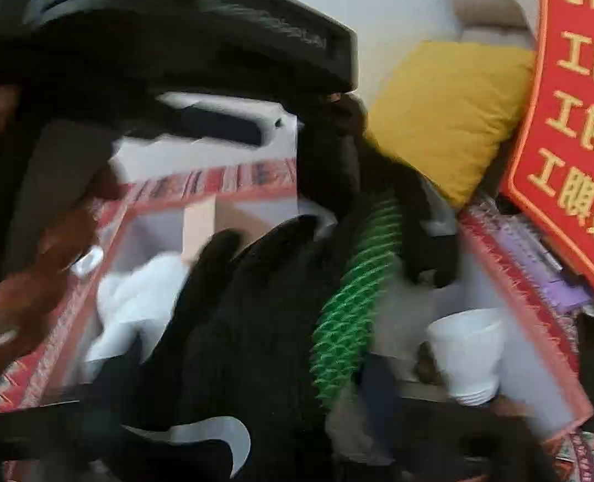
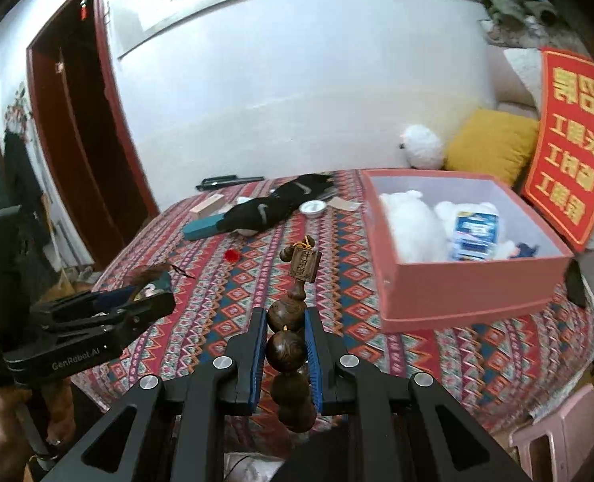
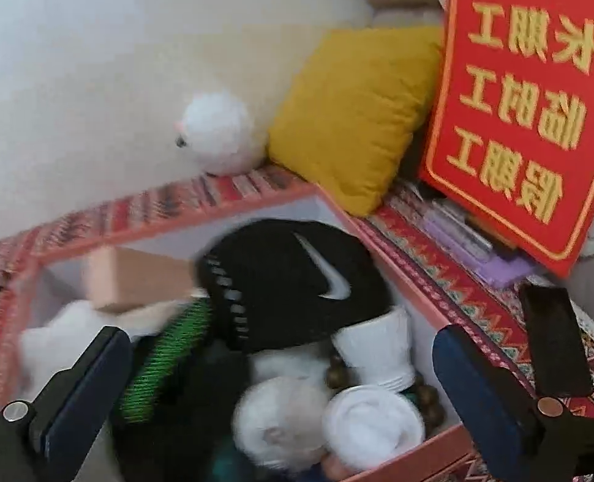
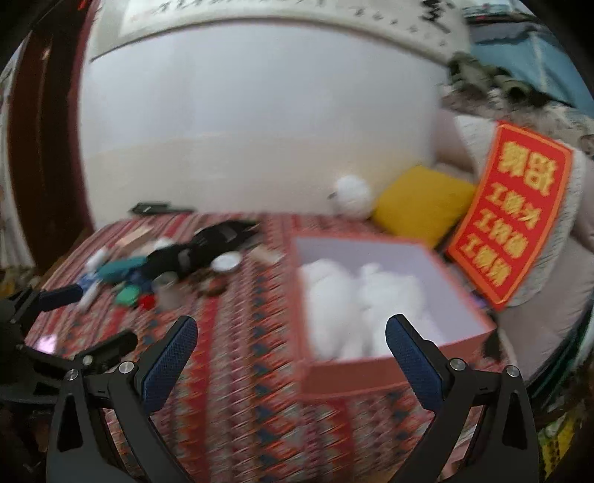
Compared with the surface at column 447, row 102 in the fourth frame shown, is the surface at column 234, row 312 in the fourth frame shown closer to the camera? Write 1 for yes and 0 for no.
1

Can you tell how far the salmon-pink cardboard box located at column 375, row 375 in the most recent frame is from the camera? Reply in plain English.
That's 28.5 cm.

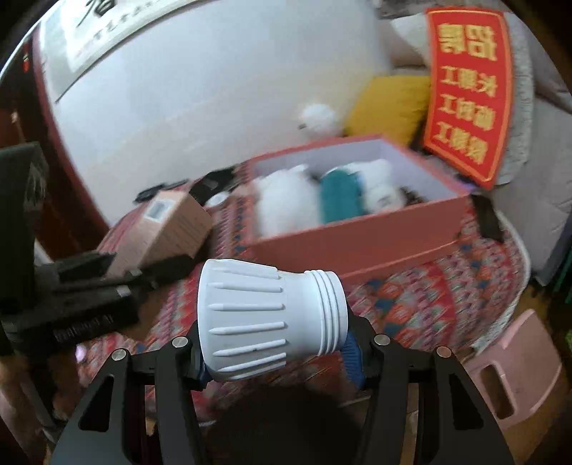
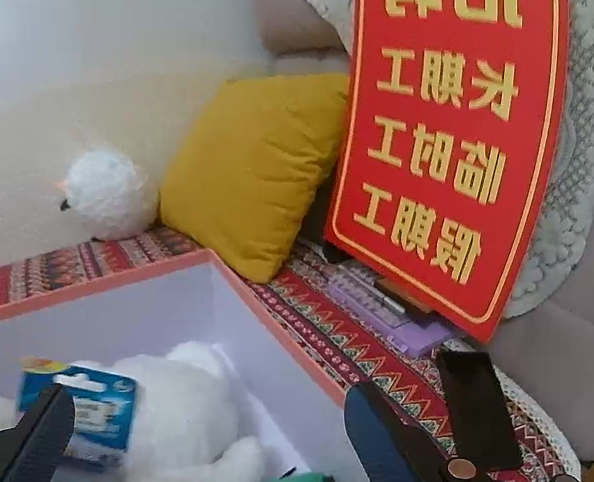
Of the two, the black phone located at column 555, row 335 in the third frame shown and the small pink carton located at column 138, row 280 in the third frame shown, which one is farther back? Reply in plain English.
The black phone is deeper.

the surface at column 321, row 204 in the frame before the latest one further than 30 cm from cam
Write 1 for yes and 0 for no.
1

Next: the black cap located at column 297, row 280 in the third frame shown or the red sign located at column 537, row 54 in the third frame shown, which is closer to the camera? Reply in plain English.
The black cap sits closer.

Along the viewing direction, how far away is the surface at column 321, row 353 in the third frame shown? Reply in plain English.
30.7 cm, roughly.

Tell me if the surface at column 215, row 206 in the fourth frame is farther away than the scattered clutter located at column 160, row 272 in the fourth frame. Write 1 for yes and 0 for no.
1

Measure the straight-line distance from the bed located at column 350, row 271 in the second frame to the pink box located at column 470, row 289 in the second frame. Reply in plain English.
Straight line: 23.6 cm.

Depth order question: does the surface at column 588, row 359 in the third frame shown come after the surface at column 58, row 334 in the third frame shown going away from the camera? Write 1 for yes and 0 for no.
1

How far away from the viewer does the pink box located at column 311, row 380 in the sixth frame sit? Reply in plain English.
About 30.6 cm.

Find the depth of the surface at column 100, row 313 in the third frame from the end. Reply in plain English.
40.6 cm.

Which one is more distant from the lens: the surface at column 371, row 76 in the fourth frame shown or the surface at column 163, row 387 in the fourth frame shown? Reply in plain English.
That would be the surface at column 371, row 76 in the fourth frame shown.

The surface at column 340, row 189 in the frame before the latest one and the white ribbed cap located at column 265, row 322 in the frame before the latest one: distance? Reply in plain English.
Roughly 33.7 cm.

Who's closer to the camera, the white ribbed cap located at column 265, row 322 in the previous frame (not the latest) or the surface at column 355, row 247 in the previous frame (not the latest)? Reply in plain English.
That would be the white ribbed cap located at column 265, row 322 in the previous frame (not the latest).

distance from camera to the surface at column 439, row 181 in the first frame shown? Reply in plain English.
Looks like 59.6 cm.

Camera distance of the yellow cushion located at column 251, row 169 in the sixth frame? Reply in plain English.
Close to 70.7 cm.

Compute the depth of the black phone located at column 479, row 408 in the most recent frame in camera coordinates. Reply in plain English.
42.6 cm from the camera.

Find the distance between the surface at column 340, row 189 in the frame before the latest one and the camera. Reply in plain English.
Its depth is about 37.4 cm.

